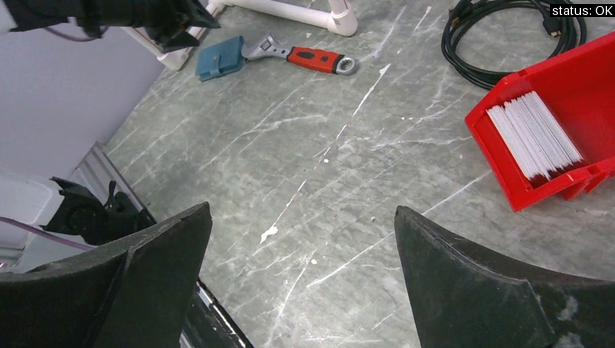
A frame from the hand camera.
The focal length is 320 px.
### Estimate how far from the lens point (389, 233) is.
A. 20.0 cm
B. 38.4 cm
B

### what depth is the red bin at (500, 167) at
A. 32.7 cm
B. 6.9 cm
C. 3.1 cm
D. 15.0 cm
A

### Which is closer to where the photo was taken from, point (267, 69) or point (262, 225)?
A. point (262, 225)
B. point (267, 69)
A

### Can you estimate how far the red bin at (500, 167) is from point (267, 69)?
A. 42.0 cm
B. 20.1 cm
A

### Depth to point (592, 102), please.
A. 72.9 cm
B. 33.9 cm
B

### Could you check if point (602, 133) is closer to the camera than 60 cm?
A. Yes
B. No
A

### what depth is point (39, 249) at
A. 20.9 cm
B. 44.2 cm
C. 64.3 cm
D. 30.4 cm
C

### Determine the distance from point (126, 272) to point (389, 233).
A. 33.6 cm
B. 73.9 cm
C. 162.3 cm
A

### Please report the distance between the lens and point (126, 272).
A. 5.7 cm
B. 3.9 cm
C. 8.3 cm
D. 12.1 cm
C

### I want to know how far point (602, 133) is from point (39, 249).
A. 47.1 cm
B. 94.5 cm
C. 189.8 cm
B

